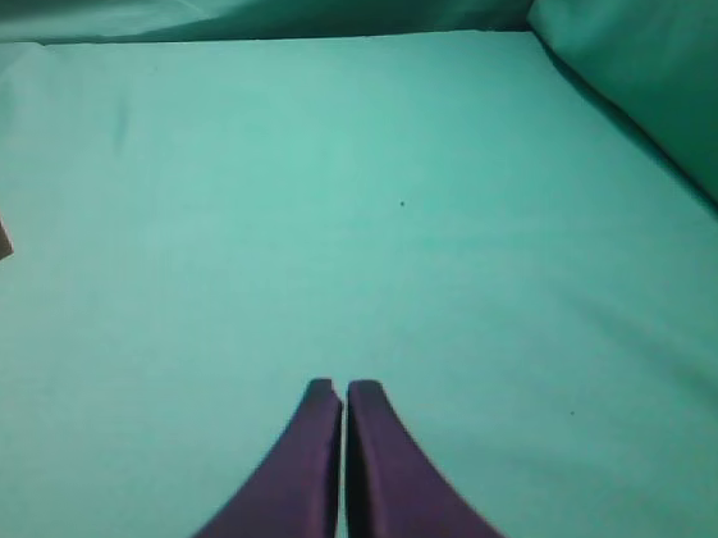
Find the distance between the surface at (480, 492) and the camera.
Approximately 245 millimetres.
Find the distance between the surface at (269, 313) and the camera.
Approximately 319 millimetres.
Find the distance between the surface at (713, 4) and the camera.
Approximately 383 millimetres.
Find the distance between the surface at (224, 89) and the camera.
Approximately 546 millimetres.
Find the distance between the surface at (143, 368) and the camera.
Approximately 293 millimetres.
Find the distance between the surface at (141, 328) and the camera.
Approximately 312 millimetres.
